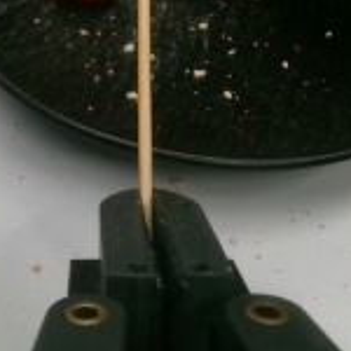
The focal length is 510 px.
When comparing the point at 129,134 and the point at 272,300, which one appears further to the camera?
the point at 129,134

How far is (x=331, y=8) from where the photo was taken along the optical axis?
0.240 m

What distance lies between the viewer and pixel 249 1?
0.239 metres

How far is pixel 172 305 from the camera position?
8.1cm

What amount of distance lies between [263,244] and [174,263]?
9.3cm

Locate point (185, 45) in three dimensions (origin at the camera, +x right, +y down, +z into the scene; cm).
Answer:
(0.3, -5.3, 21.3)

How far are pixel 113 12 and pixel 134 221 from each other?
5.82 inches

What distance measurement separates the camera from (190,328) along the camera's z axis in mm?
77

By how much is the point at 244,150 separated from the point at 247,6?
0.326 ft

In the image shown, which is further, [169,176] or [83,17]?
[83,17]

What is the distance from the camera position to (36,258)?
0.499 feet

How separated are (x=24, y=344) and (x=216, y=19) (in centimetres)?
15.8

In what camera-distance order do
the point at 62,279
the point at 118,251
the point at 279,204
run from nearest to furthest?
the point at 118,251
the point at 62,279
the point at 279,204

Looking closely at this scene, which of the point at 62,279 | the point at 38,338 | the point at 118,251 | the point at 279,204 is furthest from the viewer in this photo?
the point at 279,204

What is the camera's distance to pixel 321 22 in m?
0.233

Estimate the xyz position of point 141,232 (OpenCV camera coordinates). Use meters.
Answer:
(-0.006, 0.010, 0.091)

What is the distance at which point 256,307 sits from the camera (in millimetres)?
73

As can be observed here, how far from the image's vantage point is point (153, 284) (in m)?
0.078

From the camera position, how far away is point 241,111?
18.8 cm

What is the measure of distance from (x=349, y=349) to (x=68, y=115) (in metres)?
0.108

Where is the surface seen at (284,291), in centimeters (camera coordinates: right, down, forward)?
(3.2, 3.5, 16.0)

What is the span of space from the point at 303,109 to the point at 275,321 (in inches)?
5.22

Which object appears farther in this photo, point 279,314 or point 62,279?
point 62,279
